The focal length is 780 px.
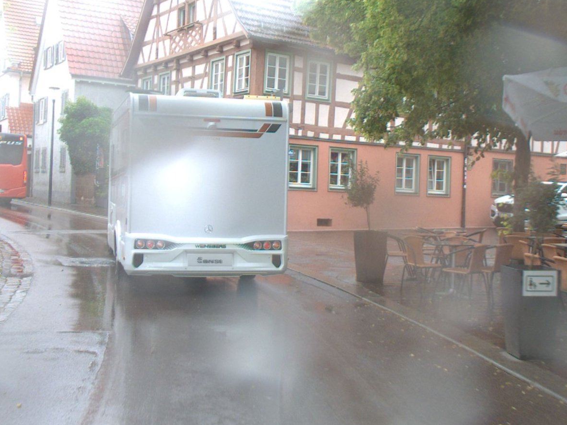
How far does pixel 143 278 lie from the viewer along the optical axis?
9.97 metres

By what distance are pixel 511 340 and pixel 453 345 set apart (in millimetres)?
539

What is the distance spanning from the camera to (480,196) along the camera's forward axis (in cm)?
2781

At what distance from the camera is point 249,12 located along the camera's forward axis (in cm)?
2306

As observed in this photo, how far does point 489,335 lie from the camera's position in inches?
310

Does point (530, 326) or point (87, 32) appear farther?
point (87, 32)

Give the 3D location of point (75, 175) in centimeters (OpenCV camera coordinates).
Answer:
(-986, -167, 3657)

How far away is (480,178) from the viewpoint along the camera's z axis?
27861 millimetres

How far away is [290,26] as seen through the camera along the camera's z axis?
927 inches

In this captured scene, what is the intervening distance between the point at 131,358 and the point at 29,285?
2.21m

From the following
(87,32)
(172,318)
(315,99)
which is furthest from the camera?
(87,32)

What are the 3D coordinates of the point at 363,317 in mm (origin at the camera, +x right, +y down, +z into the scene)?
(920, 1150, 9046)

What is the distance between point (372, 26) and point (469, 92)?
2232 mm

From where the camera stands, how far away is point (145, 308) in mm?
9790

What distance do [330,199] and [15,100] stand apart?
31723mm

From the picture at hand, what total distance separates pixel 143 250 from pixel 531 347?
505 centimetres

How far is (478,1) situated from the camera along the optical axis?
10856 mm

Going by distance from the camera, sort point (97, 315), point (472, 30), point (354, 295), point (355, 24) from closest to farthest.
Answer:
1. point (97, 315)
2. point (354, 295)
3. point (472, 30)
4. point (355, 24)

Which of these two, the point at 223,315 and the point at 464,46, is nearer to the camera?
the point at 223,315

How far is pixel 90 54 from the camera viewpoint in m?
37.2

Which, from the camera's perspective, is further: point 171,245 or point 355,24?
point 355,24

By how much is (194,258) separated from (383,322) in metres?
2.72

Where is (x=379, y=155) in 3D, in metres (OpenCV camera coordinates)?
(3.08, -1.76, 25.17)
